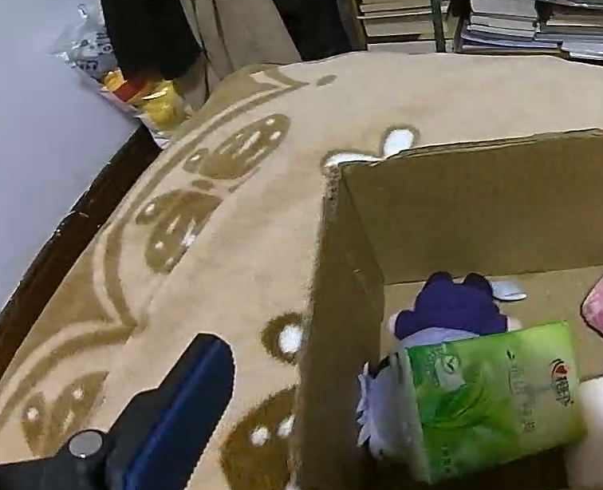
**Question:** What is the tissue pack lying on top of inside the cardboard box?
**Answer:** The tissue pack is lying on top of a plush doll.

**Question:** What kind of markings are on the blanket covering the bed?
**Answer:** Brown shapes with white spots

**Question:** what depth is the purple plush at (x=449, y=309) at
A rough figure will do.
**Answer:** about 23 cm

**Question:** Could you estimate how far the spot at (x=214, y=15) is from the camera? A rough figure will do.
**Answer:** about 102 cm

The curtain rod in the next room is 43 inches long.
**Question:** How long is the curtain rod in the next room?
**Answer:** The curtain rod in the next room is 43 inches long.

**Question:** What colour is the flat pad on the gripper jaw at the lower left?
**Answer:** Dark blue

